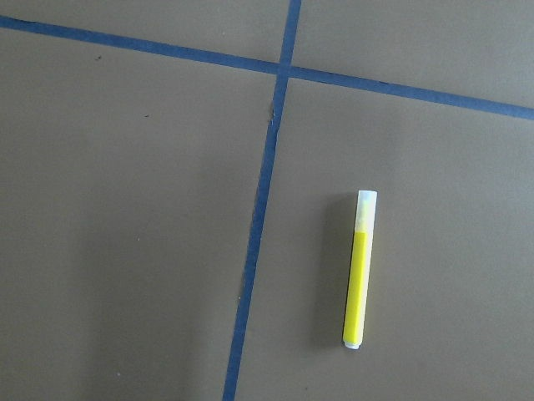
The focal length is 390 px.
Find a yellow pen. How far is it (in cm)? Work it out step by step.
Pixel: (364, 225)
Edges: (351, 348), (367, 190)
Size in the image = sqrt((367 - 351)^2 + (348 - 190)^2) = 159 px
True size ≈ 13.4 cm
Distance from the camera = focal length * true size / size in the image = 390 * 13.4 / 159 = 32.9 cm
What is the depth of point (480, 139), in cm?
34.4
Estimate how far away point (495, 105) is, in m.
0.35
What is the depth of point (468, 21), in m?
0.35
